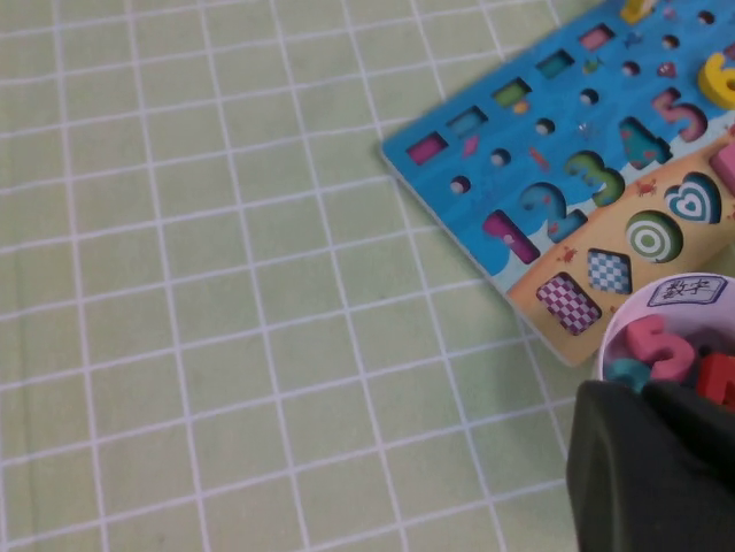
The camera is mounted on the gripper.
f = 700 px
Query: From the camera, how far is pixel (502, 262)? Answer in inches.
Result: 16.5 in
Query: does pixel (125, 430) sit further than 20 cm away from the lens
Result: Yes
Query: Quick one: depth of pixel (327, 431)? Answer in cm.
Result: 38.0 cm
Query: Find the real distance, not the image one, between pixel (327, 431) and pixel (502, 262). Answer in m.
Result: 0.144 m
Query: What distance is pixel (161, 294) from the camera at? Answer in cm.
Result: 41.0 cm
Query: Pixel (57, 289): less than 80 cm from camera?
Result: Yes
